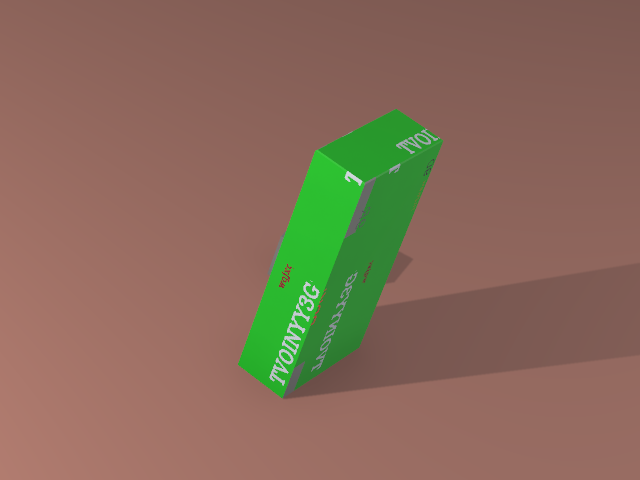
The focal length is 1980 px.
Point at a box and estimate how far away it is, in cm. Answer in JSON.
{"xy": [338, 250], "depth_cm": 122.8}
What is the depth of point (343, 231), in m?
1.220
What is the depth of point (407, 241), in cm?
148.5
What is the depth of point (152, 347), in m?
1.303
